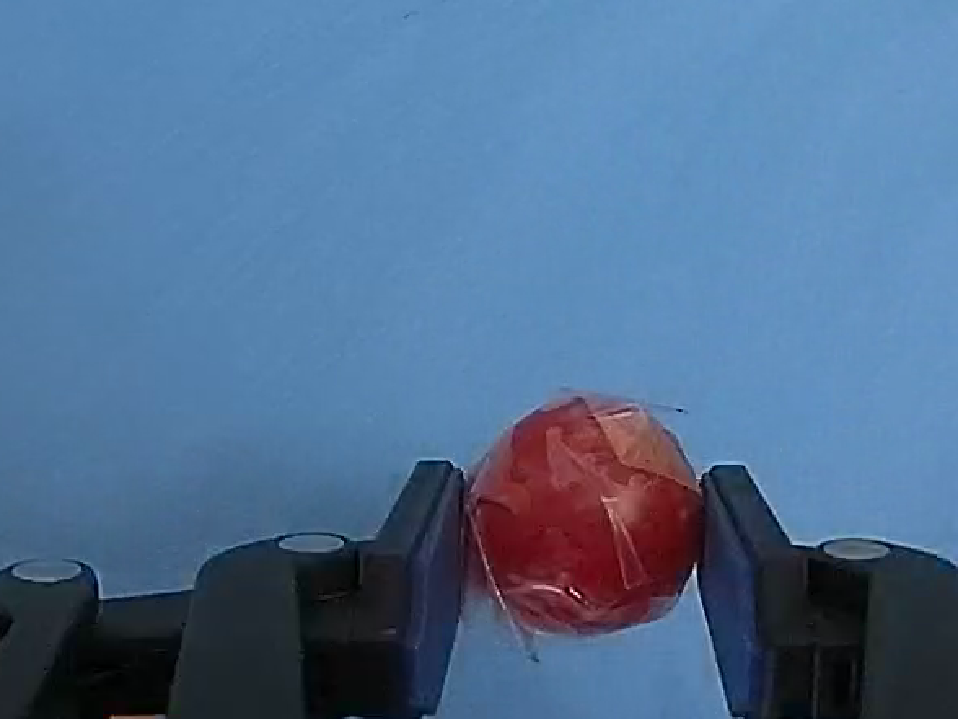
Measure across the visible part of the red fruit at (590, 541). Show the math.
True size ≈ 2.9 cm
Edge pixels: (556, 401), (613, 632)
Size in the image = √((613 − 556)² + (632 − 401)²) = 238 px
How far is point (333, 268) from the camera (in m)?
0.290
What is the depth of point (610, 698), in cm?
24.0
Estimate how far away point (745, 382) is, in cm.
27.5
